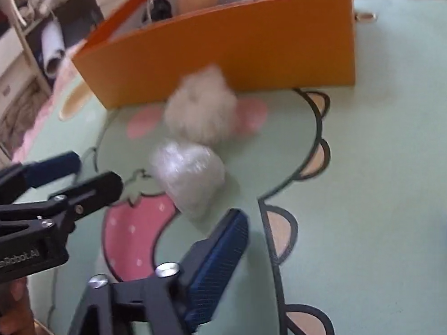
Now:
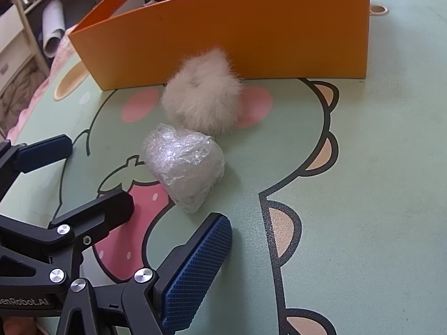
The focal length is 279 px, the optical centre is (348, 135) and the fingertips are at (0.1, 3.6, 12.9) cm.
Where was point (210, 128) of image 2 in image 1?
[210, 140]
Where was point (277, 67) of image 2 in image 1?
[271, 79]
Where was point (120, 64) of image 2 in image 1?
[122, 84]
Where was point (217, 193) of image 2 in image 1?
[219, 200]
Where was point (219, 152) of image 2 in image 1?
[219, 162]
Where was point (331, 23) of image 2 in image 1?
[316, 39]
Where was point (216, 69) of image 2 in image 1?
[214, 85]
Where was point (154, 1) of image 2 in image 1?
[151, 20]
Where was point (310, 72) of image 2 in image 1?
[302, 82]
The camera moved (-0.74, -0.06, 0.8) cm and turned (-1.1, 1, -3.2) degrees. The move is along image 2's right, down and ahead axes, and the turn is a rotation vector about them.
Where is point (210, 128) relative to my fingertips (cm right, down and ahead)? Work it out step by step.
In image 1: (210, 140)
Lens distortion: too large to triangulate
Depth by eye ≈ 12.3 cm
Right of the camera ≈ -6.7 cm
Down from the camera ≈ -0.3 cm
From the fingertips = (right, down, depth) - fingertips = (-6.7, -0.3, 12.3) - (0.1, 3.6, 12.9) = (-6.8, -3.9, -0.6) cm
Between the fingers? no
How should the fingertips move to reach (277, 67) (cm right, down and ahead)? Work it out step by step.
In image 1: (271, 79)
Lens distortion: small
Corrected for the turn = (271, 79) rotated by (1.1, -1, 3.2) degrees = (269, 69)
Disparity in x = 269 - 277 = -8 px, too small to triangulate
Depth by eye ≈ 16.5 cm
Right of the camera ≈ -4.4 cm
Down from the camera ≈ -4.2 cm
From the fingertips = (right, down, depth) - fingertips = (-4.4, -4.2, 16.5) - (0.1, 3.6, 12.9) = (-4.5, -7.8, 3.6) cm
Between the fingers? no
